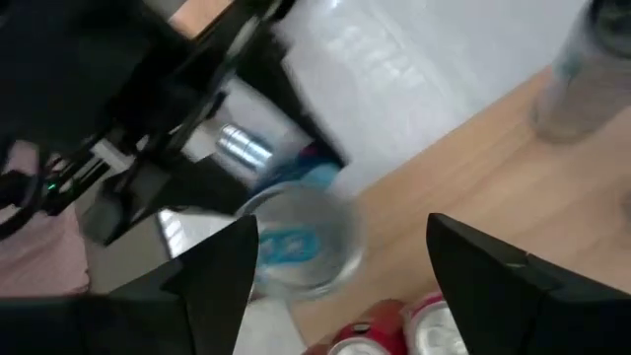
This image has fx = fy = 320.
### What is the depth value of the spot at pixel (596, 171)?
11.0 inches

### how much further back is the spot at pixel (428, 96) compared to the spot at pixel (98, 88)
11.3 inches

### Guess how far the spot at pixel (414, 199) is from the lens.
13.5 inches

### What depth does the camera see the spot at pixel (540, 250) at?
11.3 inches

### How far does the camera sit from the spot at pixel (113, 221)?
6.6 inches

